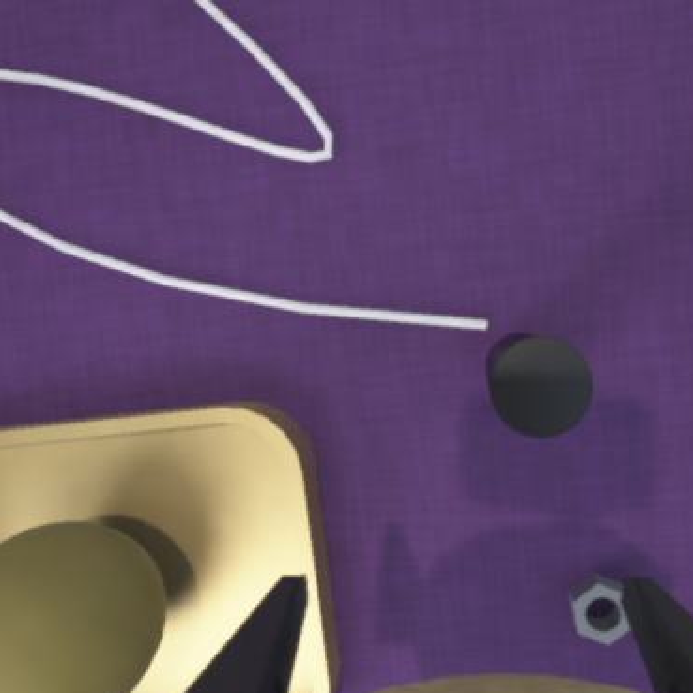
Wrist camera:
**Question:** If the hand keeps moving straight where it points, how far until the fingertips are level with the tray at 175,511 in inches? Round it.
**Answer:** The tray is 4 inches ahead.

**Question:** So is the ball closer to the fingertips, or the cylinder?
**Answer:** Nearer: the cylinder

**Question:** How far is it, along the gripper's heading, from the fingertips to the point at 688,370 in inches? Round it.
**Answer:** 4 inches.

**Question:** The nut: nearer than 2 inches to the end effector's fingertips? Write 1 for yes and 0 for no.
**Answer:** 0

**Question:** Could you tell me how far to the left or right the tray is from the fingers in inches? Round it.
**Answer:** Best guess: 4 inches left.

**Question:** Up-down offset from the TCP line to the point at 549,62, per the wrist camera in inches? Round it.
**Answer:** You need 4 inches up.

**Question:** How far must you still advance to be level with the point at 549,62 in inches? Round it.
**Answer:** 6 inches or so.

